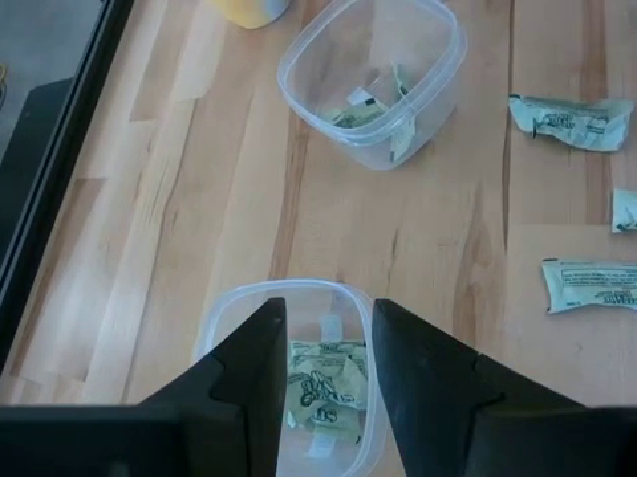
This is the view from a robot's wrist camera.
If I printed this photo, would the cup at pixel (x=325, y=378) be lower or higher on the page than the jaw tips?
Lower.
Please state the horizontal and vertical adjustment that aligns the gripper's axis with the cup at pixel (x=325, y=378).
0.6 centimeters to the right, 7.7 centimeters down.
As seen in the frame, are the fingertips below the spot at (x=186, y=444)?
No.
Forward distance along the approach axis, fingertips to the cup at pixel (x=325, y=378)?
Roughly 7.6 centimeters.
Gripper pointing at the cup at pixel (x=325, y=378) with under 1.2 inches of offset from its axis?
No
